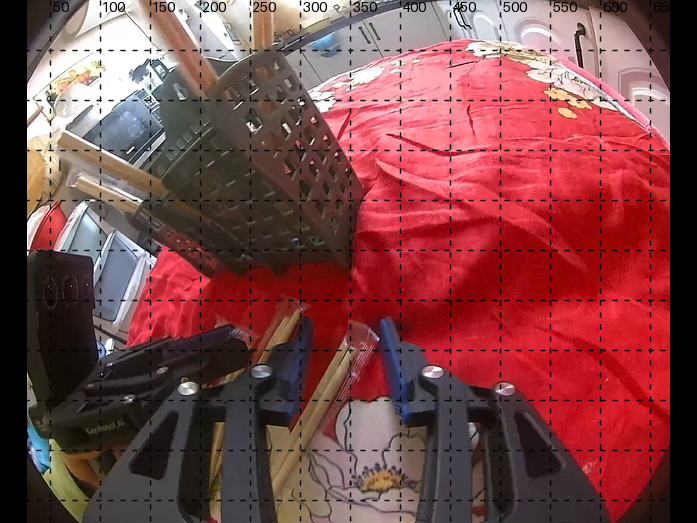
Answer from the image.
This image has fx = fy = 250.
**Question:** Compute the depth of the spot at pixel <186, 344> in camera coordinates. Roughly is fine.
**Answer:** 11 cm.

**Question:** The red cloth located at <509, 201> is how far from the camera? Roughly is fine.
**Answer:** 10 cm.

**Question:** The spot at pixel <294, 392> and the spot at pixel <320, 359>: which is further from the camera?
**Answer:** The spot at pixel <320, 359>.

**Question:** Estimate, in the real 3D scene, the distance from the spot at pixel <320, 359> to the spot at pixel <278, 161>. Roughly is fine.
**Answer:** 10 cm.

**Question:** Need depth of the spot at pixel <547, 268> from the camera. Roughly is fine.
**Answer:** 8 cm.

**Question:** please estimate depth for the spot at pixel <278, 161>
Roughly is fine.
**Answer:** 10 cm.

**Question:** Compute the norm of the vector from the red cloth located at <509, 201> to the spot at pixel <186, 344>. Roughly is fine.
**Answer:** 18 cm.

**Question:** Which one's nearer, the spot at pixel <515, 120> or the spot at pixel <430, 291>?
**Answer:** The spot at pixel <430, 291>.

